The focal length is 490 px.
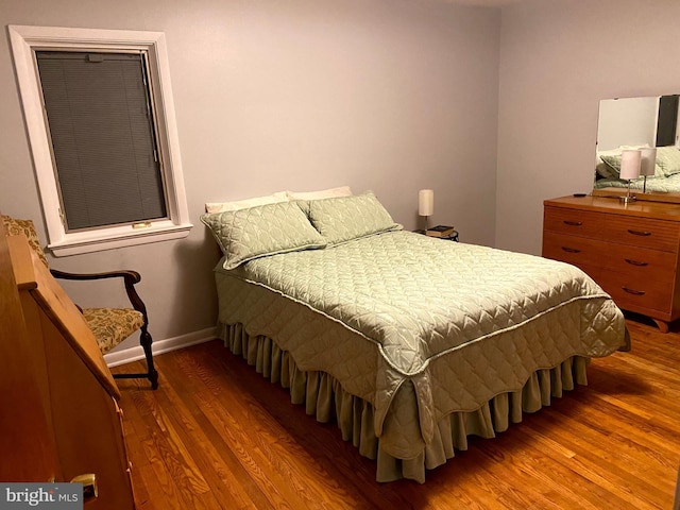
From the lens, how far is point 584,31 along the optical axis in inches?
151

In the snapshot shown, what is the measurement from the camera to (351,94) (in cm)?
374

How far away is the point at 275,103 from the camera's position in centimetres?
342

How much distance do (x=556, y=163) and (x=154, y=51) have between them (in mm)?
3279

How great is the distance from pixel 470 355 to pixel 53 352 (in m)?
1.62

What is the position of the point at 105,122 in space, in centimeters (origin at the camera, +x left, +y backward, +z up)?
(140, -296, 79)

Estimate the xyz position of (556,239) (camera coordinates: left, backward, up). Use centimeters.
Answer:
(-165, -377, 12)

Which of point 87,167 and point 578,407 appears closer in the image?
point 578,407

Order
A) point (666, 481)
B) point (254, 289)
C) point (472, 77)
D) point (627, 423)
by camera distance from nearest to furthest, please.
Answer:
1. point (666, 481)
2. point (627, 423)
3. point (254, 289)
4. point (472, 77)

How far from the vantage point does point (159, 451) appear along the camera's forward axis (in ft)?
7.44

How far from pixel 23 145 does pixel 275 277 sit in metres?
1.53

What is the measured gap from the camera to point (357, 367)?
6.77 feet

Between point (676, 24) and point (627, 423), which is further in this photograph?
point (676, 24)

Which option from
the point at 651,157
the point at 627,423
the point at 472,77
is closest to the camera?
the point at 627,423

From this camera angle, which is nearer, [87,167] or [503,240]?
[87,167]

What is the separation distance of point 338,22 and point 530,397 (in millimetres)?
2799

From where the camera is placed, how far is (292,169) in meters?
3.57

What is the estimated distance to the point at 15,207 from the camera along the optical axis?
2697 mm

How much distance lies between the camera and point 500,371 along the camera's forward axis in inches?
86.1

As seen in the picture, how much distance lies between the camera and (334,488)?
6.49 feet

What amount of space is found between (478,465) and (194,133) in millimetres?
2486

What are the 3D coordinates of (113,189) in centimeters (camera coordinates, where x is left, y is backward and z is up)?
(140, -306, 40)

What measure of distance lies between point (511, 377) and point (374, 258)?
3.34 ft
